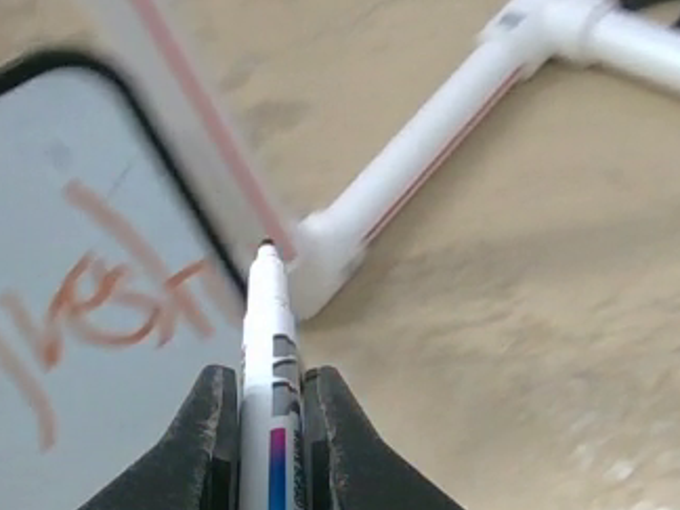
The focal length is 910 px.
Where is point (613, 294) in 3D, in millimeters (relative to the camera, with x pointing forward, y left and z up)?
(387, -113, -17)

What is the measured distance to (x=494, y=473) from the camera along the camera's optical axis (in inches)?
14.07

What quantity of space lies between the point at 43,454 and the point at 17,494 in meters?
0.019

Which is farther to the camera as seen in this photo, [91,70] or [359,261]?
[359,261]

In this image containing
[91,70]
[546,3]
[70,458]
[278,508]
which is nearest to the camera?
[278,508]

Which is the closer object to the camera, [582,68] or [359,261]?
[359,261]

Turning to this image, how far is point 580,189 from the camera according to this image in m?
0.421

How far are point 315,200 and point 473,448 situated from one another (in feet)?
0.519

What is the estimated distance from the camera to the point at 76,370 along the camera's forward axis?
0.272 m

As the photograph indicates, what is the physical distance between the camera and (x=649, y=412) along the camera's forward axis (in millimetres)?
354

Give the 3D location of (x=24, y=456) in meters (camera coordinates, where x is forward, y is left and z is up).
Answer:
(0.284, 0.102, -0.065)

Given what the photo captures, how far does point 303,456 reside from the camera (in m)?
0.127

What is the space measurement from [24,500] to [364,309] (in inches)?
7.05

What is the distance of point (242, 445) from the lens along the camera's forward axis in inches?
5.06

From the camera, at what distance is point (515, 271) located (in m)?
0.407

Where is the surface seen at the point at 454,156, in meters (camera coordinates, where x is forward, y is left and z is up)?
(0.454, -0.055, 0.048)

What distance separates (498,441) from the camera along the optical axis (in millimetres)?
364

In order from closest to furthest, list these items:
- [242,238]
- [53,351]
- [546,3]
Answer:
[53,351]
[242,238]
[546,3]

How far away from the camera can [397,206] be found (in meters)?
0.429

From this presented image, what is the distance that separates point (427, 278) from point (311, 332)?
58 mm

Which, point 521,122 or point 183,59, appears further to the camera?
point 521,122

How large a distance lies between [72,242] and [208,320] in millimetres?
48
